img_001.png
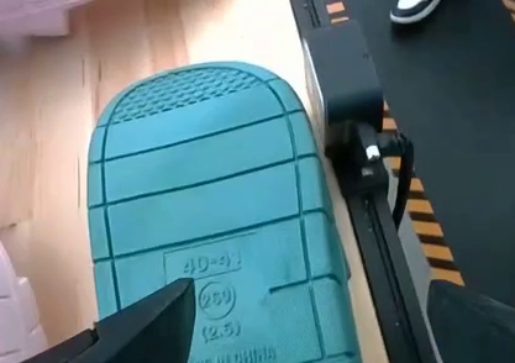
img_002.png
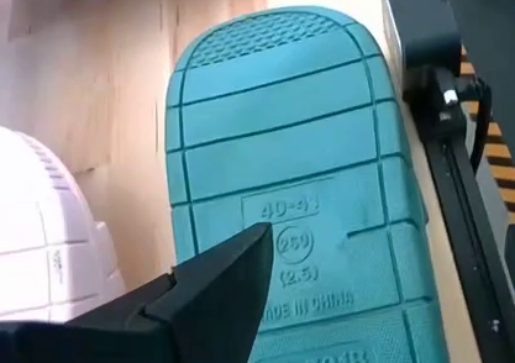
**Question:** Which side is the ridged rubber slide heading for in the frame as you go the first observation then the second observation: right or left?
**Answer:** right

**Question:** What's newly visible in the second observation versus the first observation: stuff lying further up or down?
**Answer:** down

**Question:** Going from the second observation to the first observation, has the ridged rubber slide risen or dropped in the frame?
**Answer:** dropped

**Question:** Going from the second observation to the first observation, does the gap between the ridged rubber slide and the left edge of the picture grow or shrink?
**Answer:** shrink

